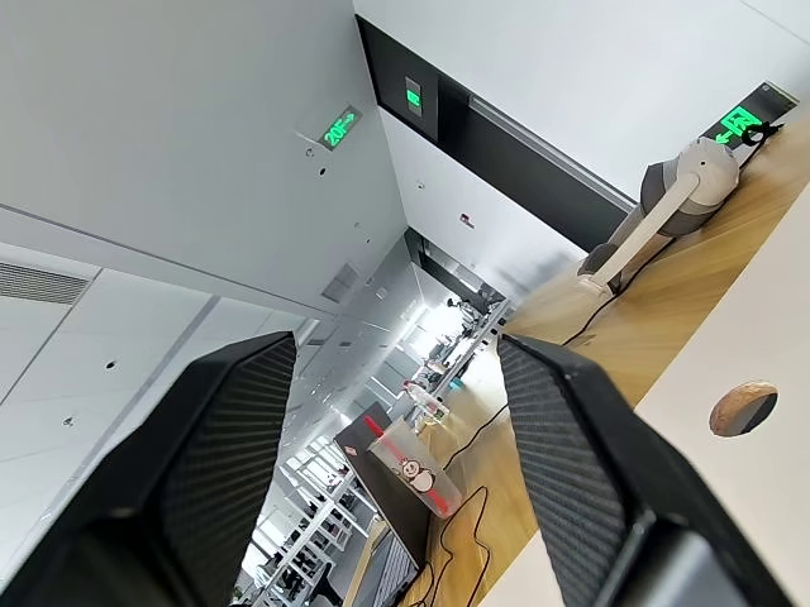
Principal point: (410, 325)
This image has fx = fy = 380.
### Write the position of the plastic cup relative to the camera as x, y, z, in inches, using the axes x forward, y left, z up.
(25.8, 0.4, -8.5)

